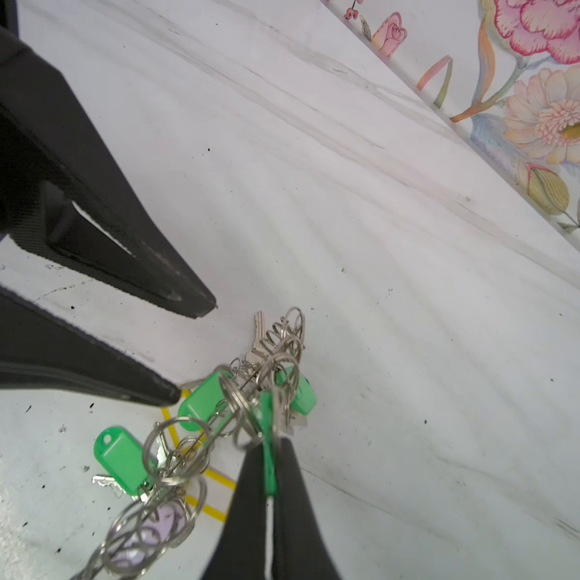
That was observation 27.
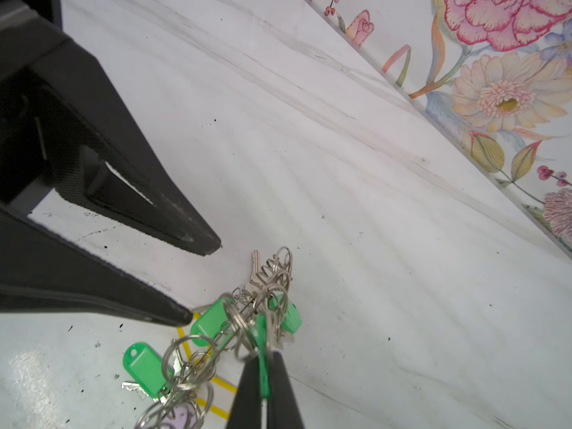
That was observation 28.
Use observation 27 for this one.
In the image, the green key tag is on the left.
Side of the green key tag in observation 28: left.
